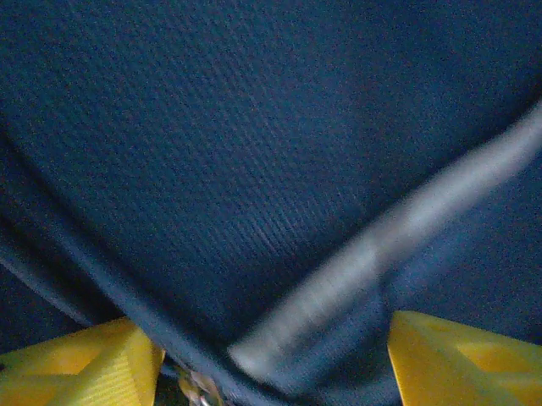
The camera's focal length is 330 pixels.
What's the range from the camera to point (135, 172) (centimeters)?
7.3 centimeters

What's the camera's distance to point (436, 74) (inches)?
4.1 inches

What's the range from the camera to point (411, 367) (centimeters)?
8.1 centimeters

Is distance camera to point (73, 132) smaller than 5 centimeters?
nope

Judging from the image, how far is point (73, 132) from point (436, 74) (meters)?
0.104 meters

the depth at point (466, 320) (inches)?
4.8 inches

